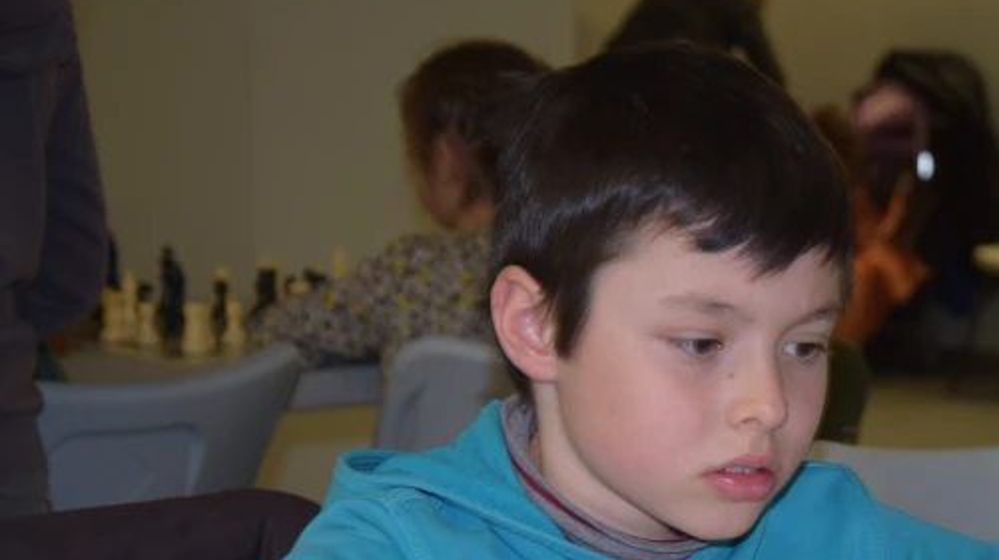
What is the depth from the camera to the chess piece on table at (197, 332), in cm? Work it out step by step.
Edges: (201, 301), (198, 357)
True size parallel to the image plane: about 6.6 cm
Size in pixels = sqrt((201 - 198)^2 + (357 - 301)^2) = 56 px
Focal length: about 3230 px
Depth = focal length * true size / size in pixels = 3230 * 6.6 / 56 = 380.7 cm
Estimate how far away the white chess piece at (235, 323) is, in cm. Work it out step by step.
Edges: (238, 299), (228, 355)
True size parallel to the image plane: about 6.6 cm
Size in pixels = sqrt((238 - 228)^2 + (355 - 299)^2) = 57 px
Depth = focal length * true size / size in pixels = 3230 * 6.6 / 57 = 374.0 cm
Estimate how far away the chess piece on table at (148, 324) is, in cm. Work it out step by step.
Edges: (149, 300), (148, 348)
True size parallel to the image plane: about 5.7 cm
Size in pixels = sqrt((149 - 148)^2 + (348 - 300)^2) = 48 px
Depth = focal length * true size / size in pixels = 3230 * 5.7 / 48 = 383.6 cm
